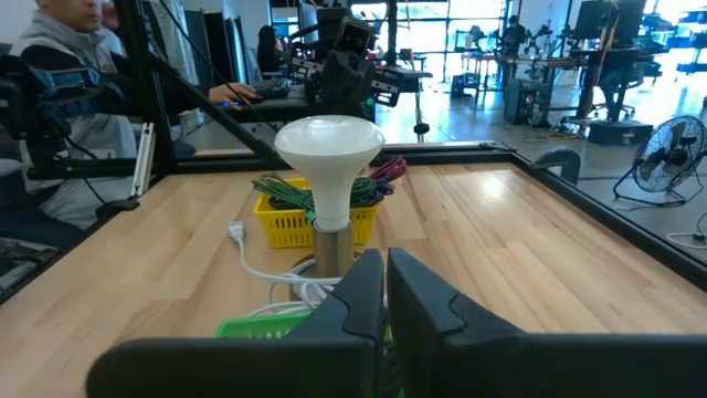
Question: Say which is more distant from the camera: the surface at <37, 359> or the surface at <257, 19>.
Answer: The surface at <257, 19>.

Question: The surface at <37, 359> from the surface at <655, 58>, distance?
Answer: ~18 ft.

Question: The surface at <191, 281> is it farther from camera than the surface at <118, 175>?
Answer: No.

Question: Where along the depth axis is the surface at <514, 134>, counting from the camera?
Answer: ~14 ft.

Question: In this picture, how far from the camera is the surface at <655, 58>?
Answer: ~13 ft.

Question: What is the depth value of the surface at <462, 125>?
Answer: ~16 ft.

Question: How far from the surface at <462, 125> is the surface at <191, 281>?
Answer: ~16 ft.

